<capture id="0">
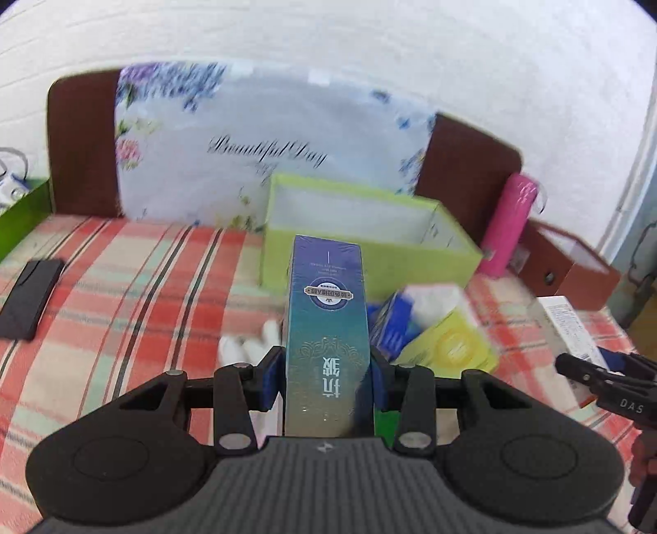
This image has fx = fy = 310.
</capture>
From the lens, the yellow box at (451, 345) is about 24.1 centimeters away.
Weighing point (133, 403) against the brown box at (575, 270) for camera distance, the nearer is point (133, 403).
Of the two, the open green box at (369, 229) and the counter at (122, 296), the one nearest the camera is the counter.
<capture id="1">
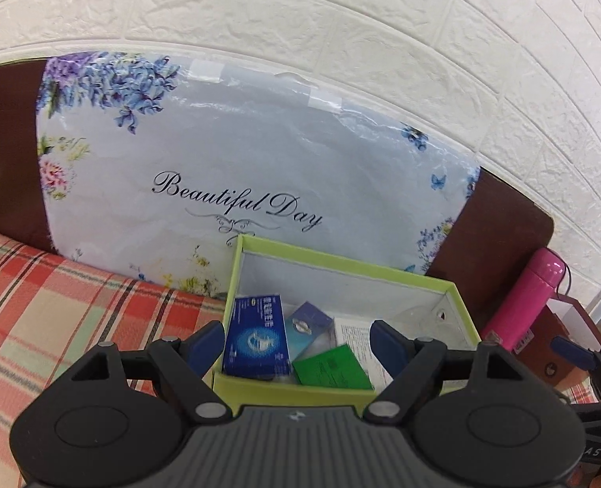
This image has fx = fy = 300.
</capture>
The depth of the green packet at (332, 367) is 26.8 centimeters.
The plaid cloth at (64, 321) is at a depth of 23.0 centimeters.
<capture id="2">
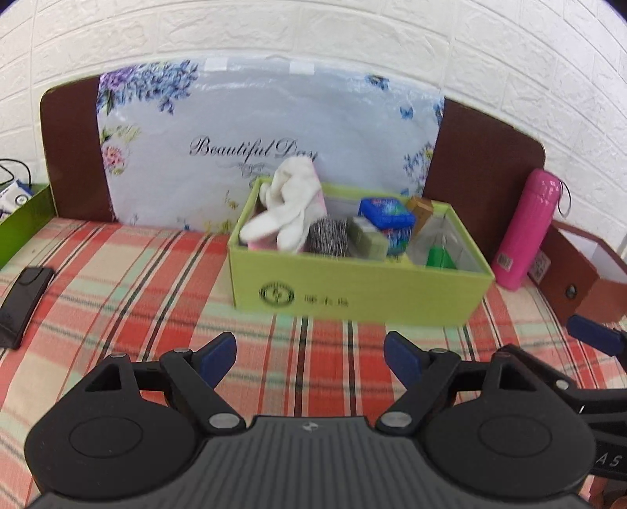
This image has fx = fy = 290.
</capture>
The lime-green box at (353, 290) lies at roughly 28.4 centimeters from the camera.
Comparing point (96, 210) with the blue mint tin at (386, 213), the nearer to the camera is the blue mint tin at (386, 213).
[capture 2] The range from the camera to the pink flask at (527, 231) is 34.9 centimeters.
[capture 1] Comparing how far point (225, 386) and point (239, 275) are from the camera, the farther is point (239, 275).
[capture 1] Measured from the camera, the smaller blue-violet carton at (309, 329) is 31.2 centimeters away.
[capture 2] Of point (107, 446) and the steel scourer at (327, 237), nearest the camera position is point (107, 446).
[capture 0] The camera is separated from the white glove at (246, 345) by 27.2 centimeters.
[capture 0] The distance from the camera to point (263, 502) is 4.2 centimeters.
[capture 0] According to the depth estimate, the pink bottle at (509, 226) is 46.1 centimeters from the camera.
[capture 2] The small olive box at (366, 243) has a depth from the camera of 29.7 centimeters.
